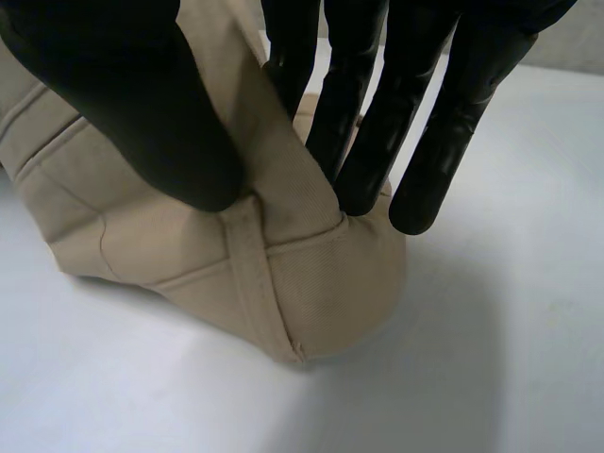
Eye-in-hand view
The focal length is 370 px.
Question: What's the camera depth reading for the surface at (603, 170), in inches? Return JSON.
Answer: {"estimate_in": 10.2}

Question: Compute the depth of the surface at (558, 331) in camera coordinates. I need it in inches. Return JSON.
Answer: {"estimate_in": 5.7}

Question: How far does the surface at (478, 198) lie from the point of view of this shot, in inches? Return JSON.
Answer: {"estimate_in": 8.8}

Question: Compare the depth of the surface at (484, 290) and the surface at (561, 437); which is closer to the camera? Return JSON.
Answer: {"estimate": "surface at (561, 437)"}

